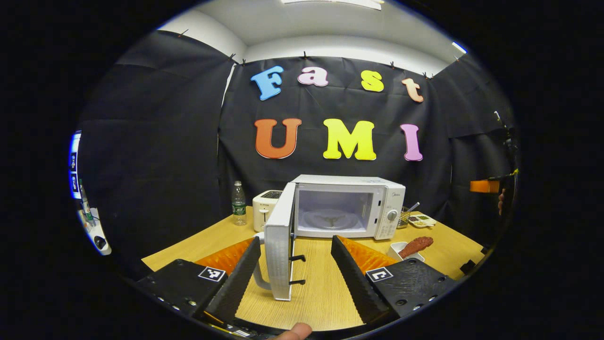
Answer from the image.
| estimated depth of the white toaster @ x=265, y=208 (centimetres) | 50 |
| which farther point x=249, y=135 or point x=332, y=227 | point x=249, y=135 |
| point x=362, y=77 depth (centimetres) | 84 |
| measured depth of point x=253, y=107 (centimetres) | 91 |
| point x=424, y=177 depth from viewpoint (centimetres) | 77 |
| depth of point x=268, y=65 (centimetres) | 90 |
